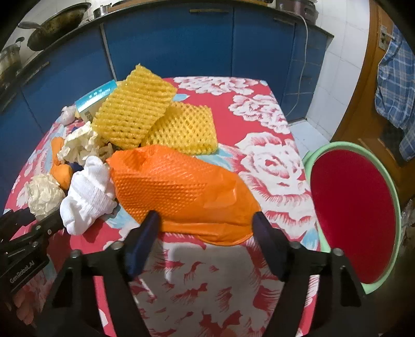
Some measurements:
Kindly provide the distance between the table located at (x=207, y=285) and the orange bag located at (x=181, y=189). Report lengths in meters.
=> 0.074 m
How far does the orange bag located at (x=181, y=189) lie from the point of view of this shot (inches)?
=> 4.0 in
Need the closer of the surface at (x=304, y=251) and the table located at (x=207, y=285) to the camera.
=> the surface at (x=304, y=251)
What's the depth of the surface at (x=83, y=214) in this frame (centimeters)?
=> 10.1 cm
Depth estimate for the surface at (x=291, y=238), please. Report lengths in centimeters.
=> 11.2 cm
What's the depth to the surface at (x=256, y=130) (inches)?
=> 7.7 in
